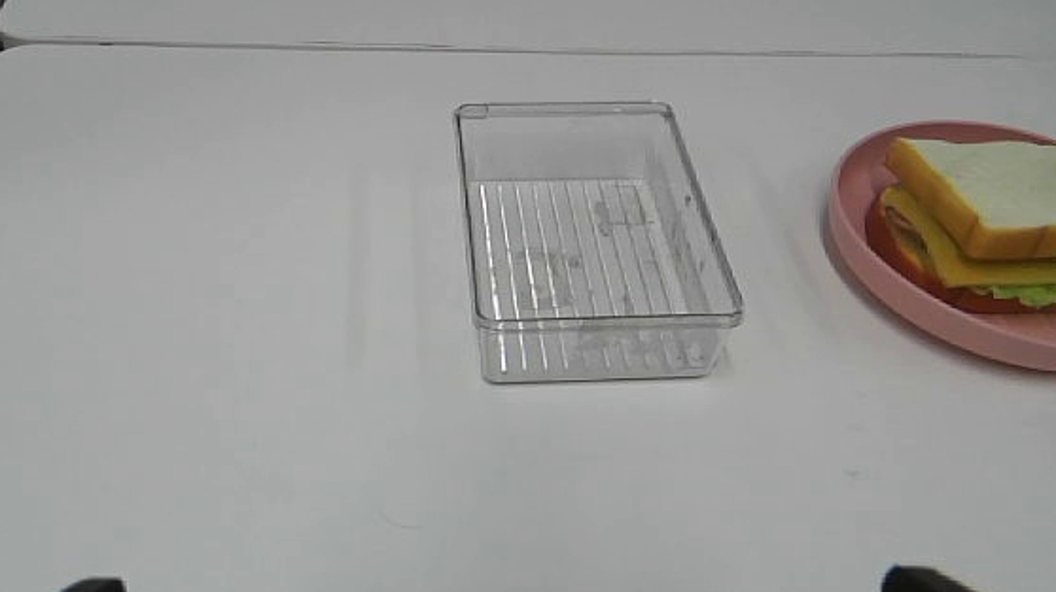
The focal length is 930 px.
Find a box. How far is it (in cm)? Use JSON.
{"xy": [595, 239], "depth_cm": 56.1}
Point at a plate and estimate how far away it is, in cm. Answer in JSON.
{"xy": [858, 239], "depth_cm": 53.2}
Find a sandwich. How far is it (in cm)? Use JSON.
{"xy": [1007, 222], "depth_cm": 49.4}
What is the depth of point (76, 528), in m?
0.410
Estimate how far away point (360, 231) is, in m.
0.553
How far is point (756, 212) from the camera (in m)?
0.586
